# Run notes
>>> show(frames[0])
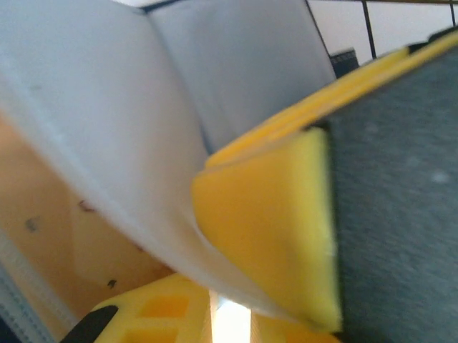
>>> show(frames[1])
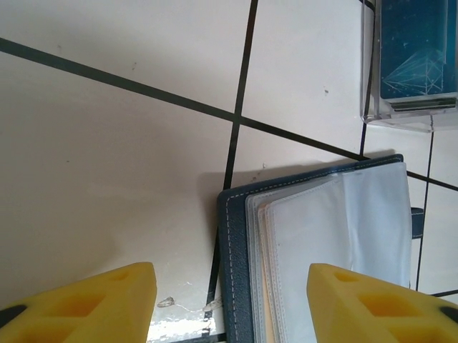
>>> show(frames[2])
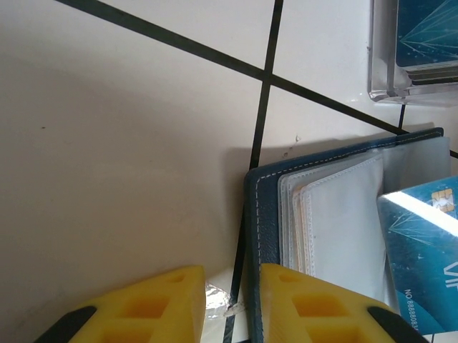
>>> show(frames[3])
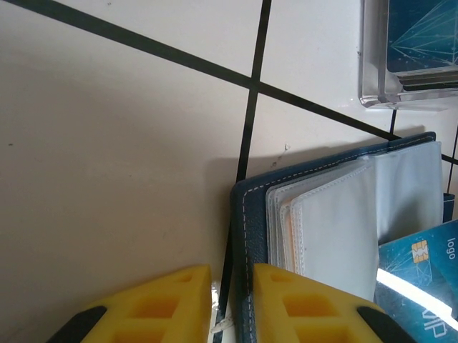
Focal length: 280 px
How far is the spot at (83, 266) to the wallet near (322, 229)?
0.079 metres

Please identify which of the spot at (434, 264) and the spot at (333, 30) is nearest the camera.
the spot at (333, 30)

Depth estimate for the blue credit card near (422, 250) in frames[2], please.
0.130 metres

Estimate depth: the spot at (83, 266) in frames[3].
0.071 metres

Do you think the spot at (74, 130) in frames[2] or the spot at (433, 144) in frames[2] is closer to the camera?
the spot at (74, 130) in frames[2]

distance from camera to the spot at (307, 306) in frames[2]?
0.071 metres

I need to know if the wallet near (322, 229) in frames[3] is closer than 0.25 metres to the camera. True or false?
true

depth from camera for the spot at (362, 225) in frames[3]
0.123 metres

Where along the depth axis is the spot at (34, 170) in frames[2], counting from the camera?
0.065 metres

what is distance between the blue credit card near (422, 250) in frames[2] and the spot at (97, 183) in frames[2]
0.141 metres

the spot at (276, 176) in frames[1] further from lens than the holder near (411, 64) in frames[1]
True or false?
false

